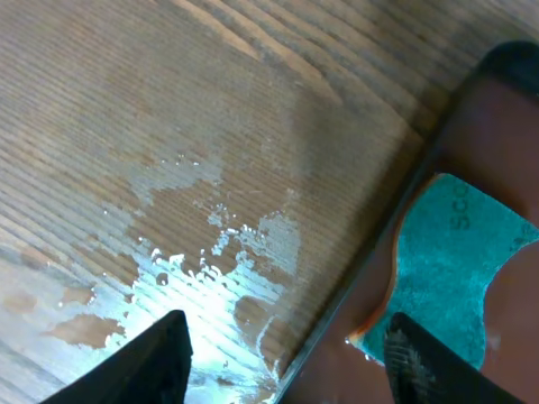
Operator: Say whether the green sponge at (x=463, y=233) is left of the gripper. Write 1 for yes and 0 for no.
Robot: 0
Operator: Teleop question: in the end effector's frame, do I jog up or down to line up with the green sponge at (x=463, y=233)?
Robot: The gripper should go down.
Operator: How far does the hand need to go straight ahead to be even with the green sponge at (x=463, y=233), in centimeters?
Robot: 10.7 centimeters from the fingertips.
